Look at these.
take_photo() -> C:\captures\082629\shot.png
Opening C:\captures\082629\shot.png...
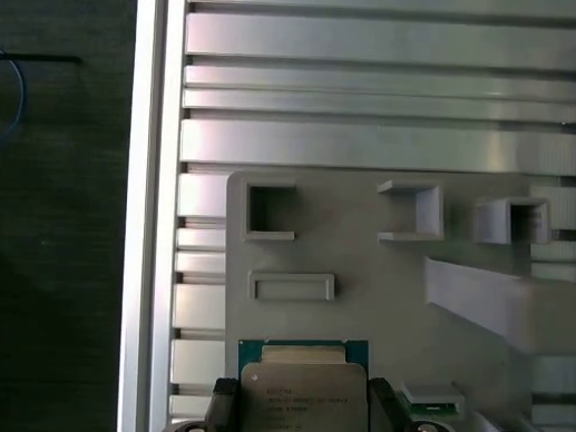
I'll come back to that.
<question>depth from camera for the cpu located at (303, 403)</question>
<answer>14.3 cm</answer>
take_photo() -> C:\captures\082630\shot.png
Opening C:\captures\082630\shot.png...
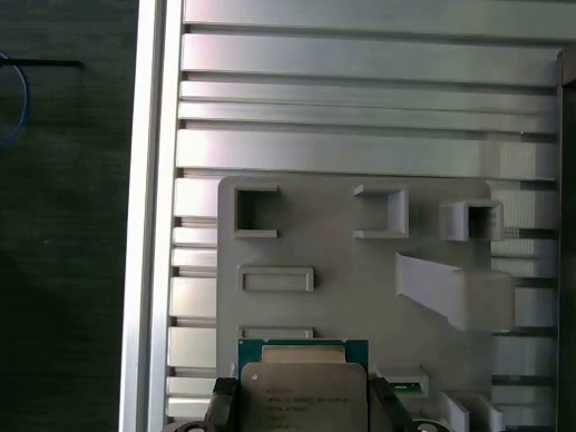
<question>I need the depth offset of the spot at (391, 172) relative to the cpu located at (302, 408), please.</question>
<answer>21.5 cm</answer>
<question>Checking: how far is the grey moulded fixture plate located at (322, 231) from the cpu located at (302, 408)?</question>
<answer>21.5 cm</answer>
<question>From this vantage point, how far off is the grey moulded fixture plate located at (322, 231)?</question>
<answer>35.0 cm</answer>
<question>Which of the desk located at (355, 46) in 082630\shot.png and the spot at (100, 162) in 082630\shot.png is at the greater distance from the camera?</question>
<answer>the spot at (100, 162) in 082630\shot.png</answer>
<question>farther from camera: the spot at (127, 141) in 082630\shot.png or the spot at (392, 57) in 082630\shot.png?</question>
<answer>the spot at (127, 141) in 082630\shot.png</answer>
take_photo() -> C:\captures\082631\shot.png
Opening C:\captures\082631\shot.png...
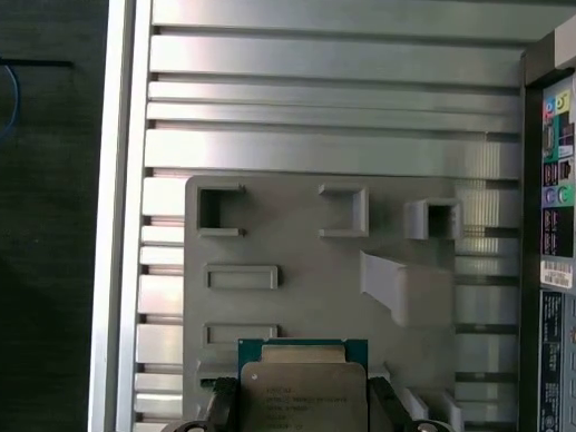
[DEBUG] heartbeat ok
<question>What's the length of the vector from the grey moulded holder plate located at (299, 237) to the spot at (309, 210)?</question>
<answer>2.3 cm</answer>
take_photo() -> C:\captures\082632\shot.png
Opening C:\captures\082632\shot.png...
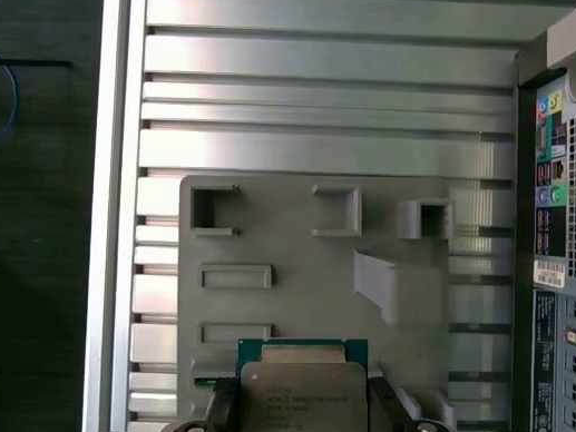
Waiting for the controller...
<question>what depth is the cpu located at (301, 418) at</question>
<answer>14.3 cm</answer>
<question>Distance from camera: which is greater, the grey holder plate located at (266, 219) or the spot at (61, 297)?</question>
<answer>the spot at (61, 297)</answer>
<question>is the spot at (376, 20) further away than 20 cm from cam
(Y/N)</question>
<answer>Y</answer>
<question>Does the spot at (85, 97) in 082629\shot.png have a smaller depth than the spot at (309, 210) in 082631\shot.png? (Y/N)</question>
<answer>N</answer>
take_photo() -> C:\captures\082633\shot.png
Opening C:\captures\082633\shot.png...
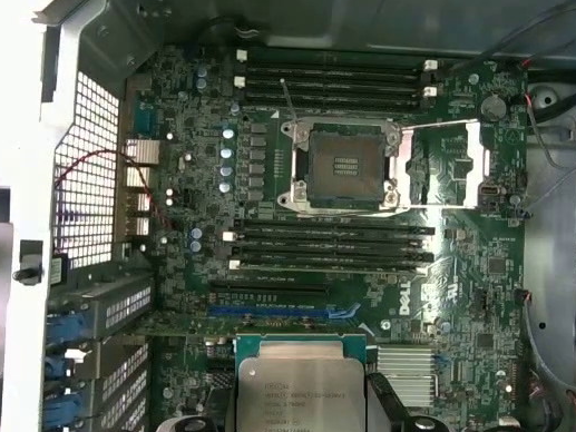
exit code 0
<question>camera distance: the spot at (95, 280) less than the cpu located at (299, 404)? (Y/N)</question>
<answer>N</answer>
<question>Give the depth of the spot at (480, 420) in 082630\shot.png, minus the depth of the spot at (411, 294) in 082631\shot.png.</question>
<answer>11.4 cm</answer>
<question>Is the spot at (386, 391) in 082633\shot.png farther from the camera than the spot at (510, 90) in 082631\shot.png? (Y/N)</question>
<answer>N</answer>
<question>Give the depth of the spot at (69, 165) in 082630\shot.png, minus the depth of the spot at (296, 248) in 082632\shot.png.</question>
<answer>83.6 cm</answer>
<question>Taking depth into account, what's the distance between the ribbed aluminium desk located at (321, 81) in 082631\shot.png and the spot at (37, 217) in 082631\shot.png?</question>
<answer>109.8 cm</answer>
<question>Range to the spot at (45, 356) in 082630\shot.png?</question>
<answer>117.6 cm</answer>
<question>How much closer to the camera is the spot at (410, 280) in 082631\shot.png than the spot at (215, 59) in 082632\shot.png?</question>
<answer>14.7 cm</answer>
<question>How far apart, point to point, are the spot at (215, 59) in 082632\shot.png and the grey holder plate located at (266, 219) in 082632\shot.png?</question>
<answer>14.0 cm</answer>
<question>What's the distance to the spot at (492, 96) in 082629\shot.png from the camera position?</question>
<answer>32.2 cm</answer>
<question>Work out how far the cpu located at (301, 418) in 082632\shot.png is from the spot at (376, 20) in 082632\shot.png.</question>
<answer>32.6 cm</answer>
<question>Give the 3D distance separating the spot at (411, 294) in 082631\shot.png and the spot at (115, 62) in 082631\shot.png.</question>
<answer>30.0 cm</answer>
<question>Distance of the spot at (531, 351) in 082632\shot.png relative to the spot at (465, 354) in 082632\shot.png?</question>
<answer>5.0 cm</answer>
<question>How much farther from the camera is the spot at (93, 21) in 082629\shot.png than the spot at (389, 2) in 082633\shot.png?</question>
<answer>89.1 cm</answer>
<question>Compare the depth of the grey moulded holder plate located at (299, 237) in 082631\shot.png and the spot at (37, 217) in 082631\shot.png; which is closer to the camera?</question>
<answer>the grey moulded holder plate located at (299, 237) in 082631\shot.png</answer>
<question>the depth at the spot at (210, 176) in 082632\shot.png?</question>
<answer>35.9 cm</answer>
